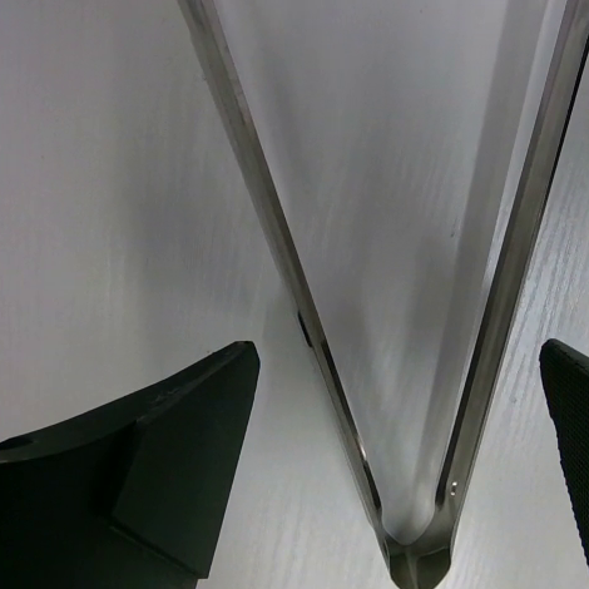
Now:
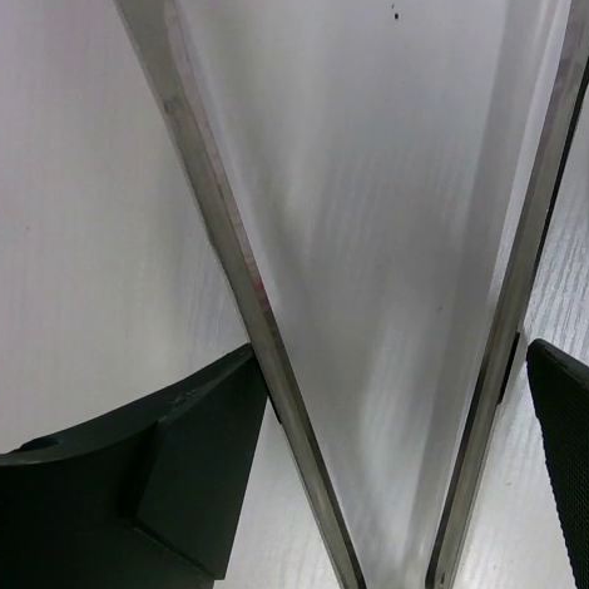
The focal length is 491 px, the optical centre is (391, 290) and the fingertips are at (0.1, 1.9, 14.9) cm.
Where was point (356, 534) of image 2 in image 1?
[372, 457]
